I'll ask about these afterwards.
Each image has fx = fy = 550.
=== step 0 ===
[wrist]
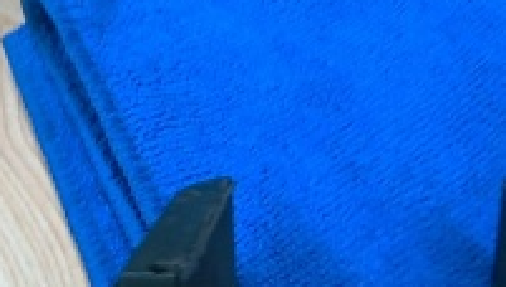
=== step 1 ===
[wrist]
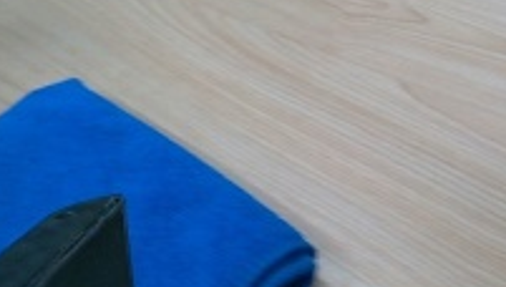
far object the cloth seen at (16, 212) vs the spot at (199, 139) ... The spot at (199, 139)
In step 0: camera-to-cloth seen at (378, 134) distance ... 13.4 cm
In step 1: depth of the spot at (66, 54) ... 31.1 cm
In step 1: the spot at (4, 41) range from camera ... 33.2 cm
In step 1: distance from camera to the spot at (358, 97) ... 24.5 cm
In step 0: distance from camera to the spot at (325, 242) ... 10.2 cm
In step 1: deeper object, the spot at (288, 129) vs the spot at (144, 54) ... The spot at (144, 54)
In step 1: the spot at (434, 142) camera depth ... 21.7 cm
